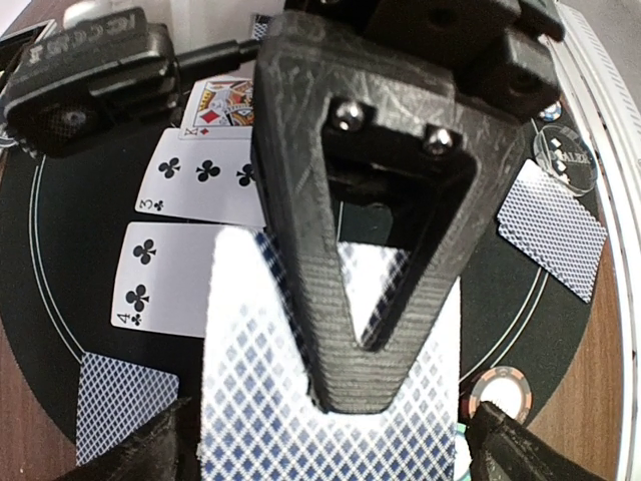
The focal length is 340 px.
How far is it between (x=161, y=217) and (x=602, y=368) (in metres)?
0.300

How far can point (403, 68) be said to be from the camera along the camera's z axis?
0.065m

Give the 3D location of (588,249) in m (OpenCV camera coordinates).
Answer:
(0.181, -0.001, 0.188)

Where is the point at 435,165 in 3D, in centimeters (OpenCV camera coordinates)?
(2.6, -2.0, 7.7)

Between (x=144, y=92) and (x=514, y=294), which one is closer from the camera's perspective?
(x=144, y=92)

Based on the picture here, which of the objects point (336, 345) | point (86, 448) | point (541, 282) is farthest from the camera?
point (541, 282)

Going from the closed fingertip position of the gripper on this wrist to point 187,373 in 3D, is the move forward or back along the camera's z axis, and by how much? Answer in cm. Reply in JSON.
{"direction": "forward", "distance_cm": 6.2}

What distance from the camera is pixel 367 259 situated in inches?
3.04

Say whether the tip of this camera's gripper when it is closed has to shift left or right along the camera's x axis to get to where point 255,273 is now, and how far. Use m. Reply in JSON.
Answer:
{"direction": "left", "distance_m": 0.017}

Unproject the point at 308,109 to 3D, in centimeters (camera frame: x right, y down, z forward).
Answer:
(-0.4, -2.7, 6.1)

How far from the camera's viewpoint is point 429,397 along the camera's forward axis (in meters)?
0.075

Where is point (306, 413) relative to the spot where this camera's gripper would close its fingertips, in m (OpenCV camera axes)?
(-0.006, -0.018, -0.026)

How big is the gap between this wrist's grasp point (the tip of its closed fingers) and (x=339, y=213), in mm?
119

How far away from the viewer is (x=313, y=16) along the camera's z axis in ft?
0.199

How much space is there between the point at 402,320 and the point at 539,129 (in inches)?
9.26

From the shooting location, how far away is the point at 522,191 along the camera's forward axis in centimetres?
19.6

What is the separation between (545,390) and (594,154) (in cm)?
20.1

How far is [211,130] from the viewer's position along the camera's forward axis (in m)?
0.198

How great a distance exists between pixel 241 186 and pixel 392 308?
138mm

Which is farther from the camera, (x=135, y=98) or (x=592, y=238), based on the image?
(x=592, y=238)

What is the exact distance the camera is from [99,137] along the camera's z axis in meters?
0.086

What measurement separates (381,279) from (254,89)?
0.050m

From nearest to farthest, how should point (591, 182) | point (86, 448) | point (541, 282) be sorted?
point (86, 448) < point (541, 282) < point (591, 182)

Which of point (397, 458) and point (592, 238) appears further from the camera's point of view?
point (592, 238)

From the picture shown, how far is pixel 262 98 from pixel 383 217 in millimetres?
133

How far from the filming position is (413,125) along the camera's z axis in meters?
0.066

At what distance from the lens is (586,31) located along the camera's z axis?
0.944ft
